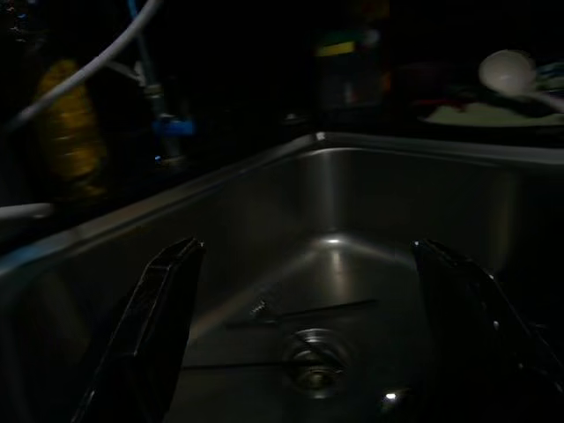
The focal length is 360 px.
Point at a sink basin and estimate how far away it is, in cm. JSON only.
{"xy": [308, 225], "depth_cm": 62.2}
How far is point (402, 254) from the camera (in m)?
0.58
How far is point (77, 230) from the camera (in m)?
0.42
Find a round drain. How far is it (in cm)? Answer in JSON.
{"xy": [322, 379], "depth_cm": 45.0}
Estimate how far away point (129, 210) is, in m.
0.45
